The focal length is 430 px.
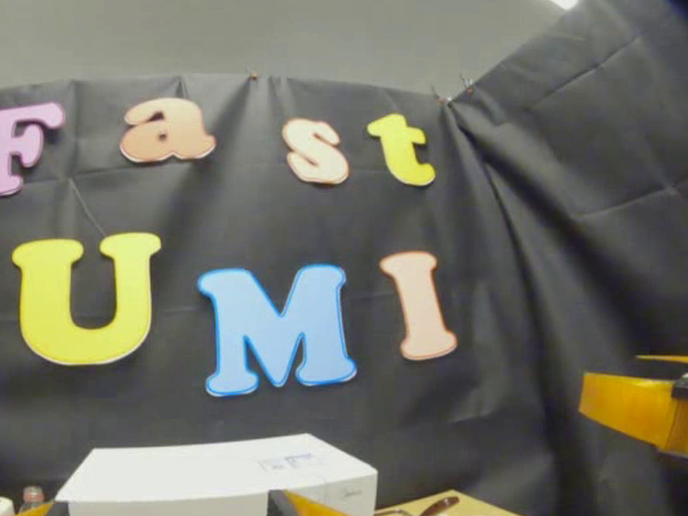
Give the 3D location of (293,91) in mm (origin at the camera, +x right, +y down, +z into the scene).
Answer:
(-120, -647, 1370)

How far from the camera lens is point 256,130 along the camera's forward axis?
47.72 inches

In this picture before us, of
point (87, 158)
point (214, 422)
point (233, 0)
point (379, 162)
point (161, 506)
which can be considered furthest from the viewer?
point (233, 0)

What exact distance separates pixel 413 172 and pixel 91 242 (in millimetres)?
1030

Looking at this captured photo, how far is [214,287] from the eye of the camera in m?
0.956

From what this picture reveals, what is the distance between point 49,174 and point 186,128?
1.361 ft

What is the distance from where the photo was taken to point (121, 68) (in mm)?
2284

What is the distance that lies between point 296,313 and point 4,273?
716 millimetres

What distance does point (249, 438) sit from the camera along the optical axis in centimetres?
86.4

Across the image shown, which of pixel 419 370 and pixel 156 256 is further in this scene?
pixel 419 370

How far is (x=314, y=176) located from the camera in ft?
3.968

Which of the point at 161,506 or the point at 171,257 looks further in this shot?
the point at 171,257

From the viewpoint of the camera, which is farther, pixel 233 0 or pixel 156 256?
pixel 233 0

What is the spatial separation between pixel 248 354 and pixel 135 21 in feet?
7.750

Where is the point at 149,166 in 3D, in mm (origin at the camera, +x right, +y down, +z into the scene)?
(-493, -289, 1024)

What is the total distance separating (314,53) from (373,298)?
2.178 metres

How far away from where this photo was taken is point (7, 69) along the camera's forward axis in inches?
75.78

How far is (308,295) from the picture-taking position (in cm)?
106.0

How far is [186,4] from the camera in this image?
6.603ft

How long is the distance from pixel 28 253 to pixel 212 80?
0.866m

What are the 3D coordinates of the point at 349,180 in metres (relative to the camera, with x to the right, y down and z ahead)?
(0.028, -0.262, 1.278)

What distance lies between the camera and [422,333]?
3.799ft

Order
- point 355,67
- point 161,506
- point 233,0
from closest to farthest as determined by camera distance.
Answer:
point 161,506 → point 233,0 → point 355,67
